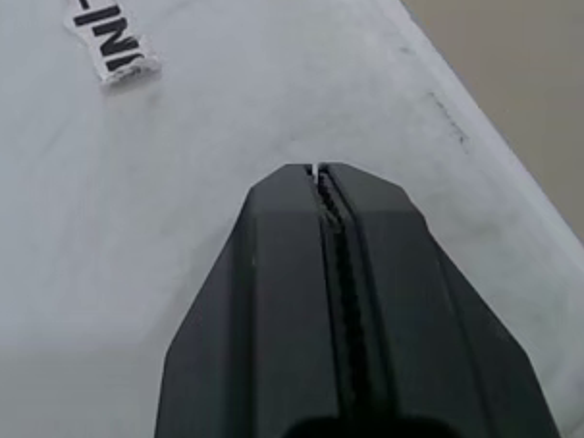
As for the point at 430,74 and the point at 371,410, the farther away is the point at 430,74.
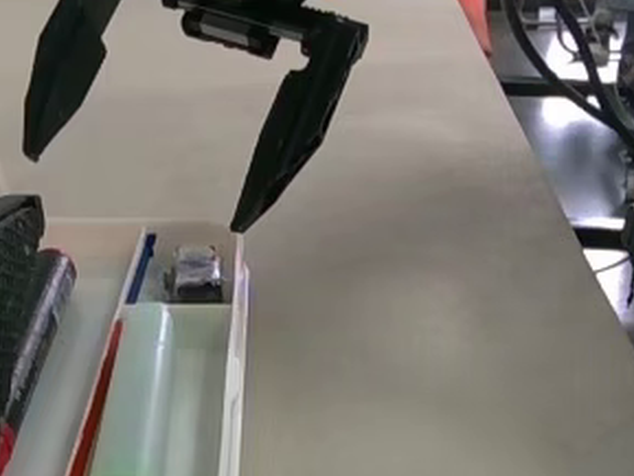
As for the point at 378,255 and the point at 259,380, the farther away is the point at 378,255.
